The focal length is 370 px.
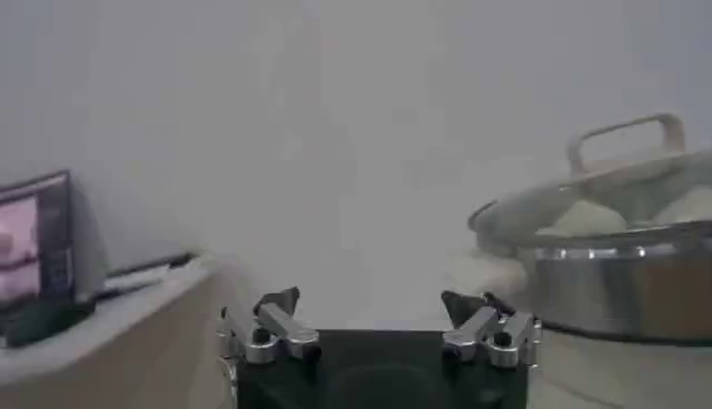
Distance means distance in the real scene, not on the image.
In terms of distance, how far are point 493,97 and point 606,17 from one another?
211 millimetres

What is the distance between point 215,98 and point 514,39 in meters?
0.477

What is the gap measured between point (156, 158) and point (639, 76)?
764 mm

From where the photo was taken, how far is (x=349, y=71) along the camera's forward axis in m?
0.573

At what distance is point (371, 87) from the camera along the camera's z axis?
57.4cm

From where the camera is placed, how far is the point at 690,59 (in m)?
0.554

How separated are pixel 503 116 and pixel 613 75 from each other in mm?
177

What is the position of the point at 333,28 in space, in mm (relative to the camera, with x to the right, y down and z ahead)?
(-37, -282, 569)

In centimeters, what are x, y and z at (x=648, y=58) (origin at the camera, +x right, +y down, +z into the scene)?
(44.4, -23.1, 55.7)

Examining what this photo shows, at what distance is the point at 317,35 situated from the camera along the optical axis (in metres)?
0.570

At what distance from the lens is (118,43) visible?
573mm

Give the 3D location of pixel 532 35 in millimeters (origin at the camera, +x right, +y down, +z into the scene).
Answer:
(271, -270, 563)

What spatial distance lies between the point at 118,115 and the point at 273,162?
0.846 feet

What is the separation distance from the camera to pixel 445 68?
57.0cm

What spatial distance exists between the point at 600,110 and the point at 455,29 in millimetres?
257

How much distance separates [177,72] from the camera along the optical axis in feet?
1.889

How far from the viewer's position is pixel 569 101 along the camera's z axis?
0.567 m

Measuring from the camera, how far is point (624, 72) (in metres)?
0.561
